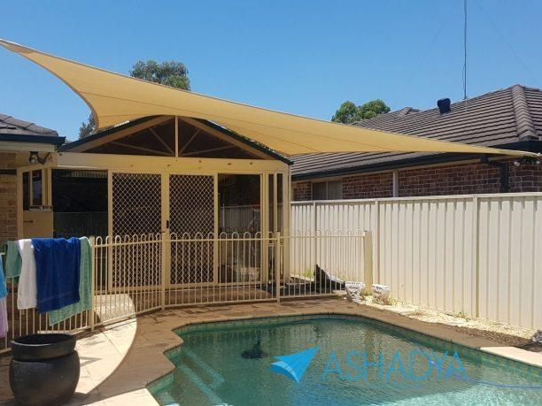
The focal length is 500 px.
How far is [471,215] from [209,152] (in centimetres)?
573

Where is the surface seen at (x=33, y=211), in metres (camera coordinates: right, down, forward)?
(-4.95, 0.18, 10.23)

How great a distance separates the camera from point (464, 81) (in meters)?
15.4

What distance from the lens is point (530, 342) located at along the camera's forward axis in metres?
7.23

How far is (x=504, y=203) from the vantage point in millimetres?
8141

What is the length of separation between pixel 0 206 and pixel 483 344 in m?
8.75

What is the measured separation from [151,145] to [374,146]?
15.7 ft

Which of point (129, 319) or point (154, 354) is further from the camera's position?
point (129, 319)

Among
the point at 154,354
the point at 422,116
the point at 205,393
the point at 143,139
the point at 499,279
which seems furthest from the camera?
the point at 422,116

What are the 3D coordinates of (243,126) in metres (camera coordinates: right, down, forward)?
(-0.52, -1.45, 9.45)

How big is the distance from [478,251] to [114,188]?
23.8ft

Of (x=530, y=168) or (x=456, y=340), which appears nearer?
(x=456, y=340)

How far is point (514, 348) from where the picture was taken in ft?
22.7

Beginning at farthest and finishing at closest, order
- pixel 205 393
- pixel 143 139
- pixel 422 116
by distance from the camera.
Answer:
1. pixel 422 116
2. pixel 143 139
3. pixel 205 393

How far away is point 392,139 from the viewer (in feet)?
28.4

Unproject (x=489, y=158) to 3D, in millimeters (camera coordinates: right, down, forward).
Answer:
(4406, -894, 10073)

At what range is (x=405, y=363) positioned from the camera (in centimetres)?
683

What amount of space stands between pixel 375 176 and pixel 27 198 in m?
8.88

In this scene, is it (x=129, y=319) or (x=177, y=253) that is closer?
(x=129, y=319)

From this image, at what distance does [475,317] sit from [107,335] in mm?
6173

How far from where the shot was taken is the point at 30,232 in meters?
10.1

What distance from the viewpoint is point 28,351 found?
4.79 meters

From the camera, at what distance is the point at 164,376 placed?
597 centimetres
